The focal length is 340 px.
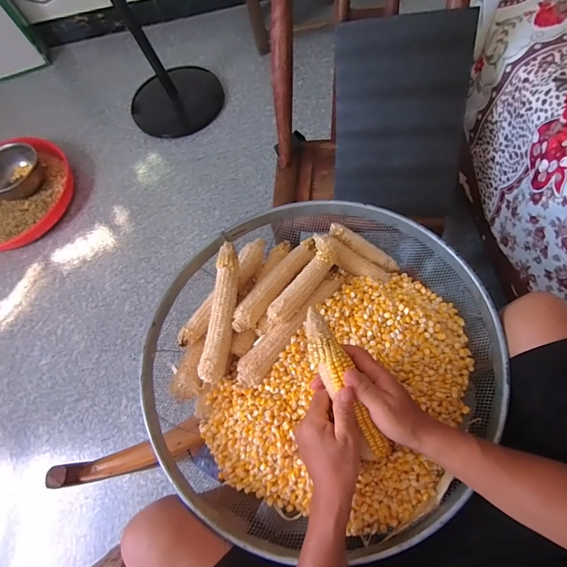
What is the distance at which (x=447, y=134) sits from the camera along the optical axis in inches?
26.03

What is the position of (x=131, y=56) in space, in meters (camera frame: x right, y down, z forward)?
(-0.635, -0.955, 1.621)

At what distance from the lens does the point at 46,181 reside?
4.420 ft

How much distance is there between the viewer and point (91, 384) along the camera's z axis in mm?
1011

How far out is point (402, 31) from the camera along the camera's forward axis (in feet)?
2.069

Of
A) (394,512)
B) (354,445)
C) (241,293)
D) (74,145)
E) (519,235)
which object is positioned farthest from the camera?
(74,145)

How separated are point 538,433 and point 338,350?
275 mm

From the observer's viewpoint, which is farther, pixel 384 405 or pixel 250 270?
pixel 250 270

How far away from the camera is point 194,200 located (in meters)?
1.242

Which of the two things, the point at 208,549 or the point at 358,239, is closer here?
the point at 208,549

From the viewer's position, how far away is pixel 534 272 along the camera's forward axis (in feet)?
2.120

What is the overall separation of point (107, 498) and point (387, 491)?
78.9 cm

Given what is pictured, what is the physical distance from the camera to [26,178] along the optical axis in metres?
1.341

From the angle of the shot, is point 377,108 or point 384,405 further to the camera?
point 377,108

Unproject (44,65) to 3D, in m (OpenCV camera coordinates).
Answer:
(-1.021, -0.933, 1.680)

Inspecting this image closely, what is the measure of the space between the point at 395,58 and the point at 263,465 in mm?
730

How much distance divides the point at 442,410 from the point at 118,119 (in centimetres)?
158.1

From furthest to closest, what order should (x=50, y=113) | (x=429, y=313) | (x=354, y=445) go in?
(x=50, y=113) > (x=429, y=313) > (x=354, y=445)

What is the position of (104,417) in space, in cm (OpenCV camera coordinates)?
(-48.9, 37.6, 95.9)

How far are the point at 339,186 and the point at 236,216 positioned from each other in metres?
0.513

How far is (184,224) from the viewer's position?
120.5 cm

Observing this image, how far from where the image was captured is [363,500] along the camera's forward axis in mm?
398

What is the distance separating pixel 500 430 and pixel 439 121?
561 mm
